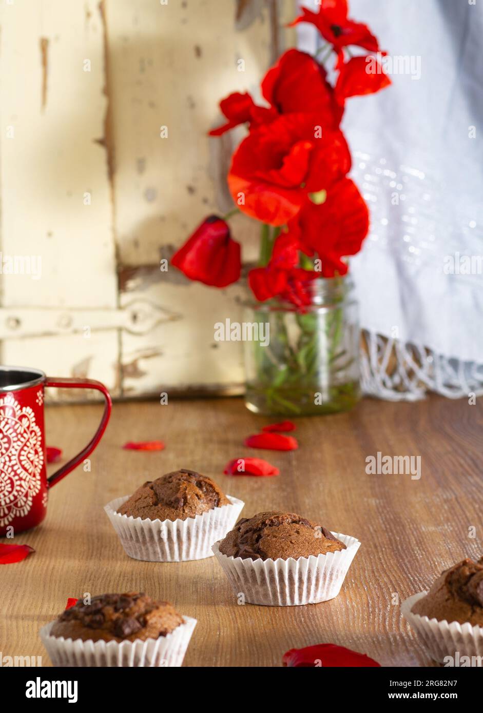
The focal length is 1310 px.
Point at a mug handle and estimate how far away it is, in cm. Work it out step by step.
Position in the image: (98, 431)
Endpoints: (56, 484), (89, 378)
Size in the image = √((89 - 56)² + (484 - 378)²) = 111 px
Physical size ≈ 6.2 cm
Distance = focal length · physical size / size in the image = 1310 · 6.2 / 111 = 73.2 cm
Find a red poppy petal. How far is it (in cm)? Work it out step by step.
Position in the image: (327, 657)
Endpoints: (283, 656), (380, 665)
Size in the image = √((380 - 283)² + (665 - 656)²) = 97 px
Physical size ≈ 4.2 cm
Distance = focal length · physical size / size in the image = 1310 · 4.2 / 97 = 56.7 cm
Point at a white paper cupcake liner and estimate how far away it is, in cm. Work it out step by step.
Position in the image: (120, 651)
Endpoints: (47, 652), (186, 647)
Size in the image = √((186 - 47)² + (652 - 647)²) = 139 px
Physical size ≈ 5.8 cm
Distance = focal length · physical size / size in the image = 1310 · 5.8 / 139 = 54.7 cm
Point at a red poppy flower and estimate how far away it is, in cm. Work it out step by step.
Position in the image: (285, 166)
Endpoints: (235, 200), (341, 132)
Size in the image = √((341 - 235)² + (200 - 132)²) = 126 px
Physical size ≈ 8.6 cm
Distance = focal length · physical size / size in the image = 1310 · 8.6 / 126 = 89.4 cm
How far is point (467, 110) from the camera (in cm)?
103.3
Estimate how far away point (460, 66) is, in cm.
102.6
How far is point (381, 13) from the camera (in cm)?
100.9
